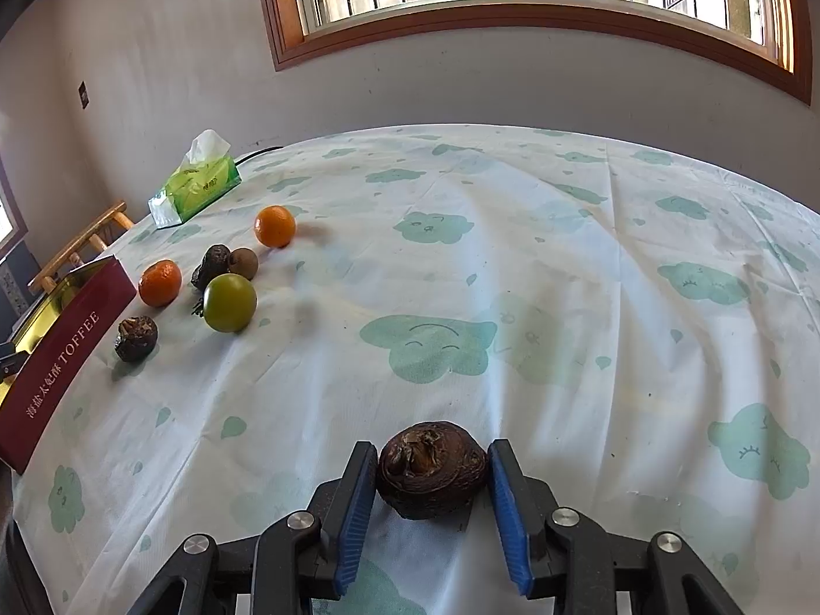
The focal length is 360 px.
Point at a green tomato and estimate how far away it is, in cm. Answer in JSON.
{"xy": [228, 294], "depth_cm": 18.1}
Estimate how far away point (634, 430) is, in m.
0.125
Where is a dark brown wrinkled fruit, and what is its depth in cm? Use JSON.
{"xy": [432, 468], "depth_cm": 10.8}
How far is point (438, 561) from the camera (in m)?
0.104
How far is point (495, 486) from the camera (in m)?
0.103
